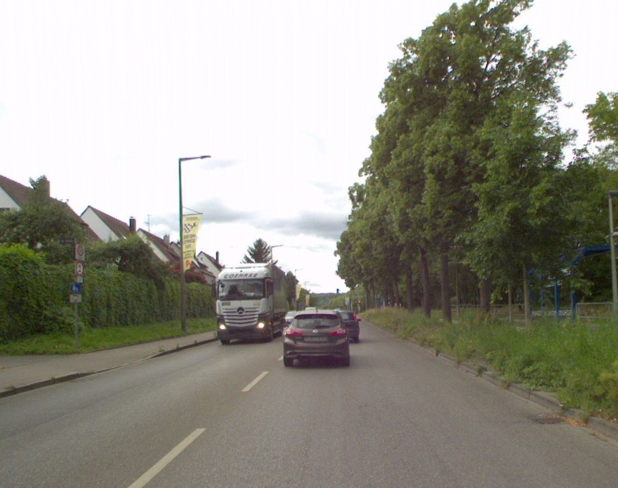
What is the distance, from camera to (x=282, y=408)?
7.81 meters

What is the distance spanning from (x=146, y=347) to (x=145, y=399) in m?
13.8

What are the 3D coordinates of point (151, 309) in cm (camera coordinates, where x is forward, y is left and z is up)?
(3159, 942, -396)

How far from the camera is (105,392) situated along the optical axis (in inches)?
410

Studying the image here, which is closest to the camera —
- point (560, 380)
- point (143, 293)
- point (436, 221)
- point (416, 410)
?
point (416, 410)

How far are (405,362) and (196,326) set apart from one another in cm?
2486

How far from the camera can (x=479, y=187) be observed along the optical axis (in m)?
14.5

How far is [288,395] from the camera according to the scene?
8987 millimetres

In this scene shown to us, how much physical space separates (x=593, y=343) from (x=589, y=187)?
1517 inches

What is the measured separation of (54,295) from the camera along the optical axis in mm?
22338

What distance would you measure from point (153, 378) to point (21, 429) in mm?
5270

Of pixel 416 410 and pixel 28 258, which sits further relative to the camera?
pixel 28 258

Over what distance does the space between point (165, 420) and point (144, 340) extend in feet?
62.6

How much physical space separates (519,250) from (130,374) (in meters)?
10.9

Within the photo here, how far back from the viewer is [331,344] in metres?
13.0

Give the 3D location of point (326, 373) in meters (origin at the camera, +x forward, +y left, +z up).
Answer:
(11.92, -0.42, -3.02)

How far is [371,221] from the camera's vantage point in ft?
104

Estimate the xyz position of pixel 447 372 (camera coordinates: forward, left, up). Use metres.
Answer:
(11.80, -3.28, -2.99)

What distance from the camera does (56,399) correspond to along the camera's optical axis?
986 centimetres

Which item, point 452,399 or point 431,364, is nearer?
point 452,399

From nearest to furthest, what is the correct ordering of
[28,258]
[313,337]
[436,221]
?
[313,337]
[436,221]
[28,258]

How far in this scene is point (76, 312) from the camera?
23059mm

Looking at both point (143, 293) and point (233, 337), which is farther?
point (143, 293)
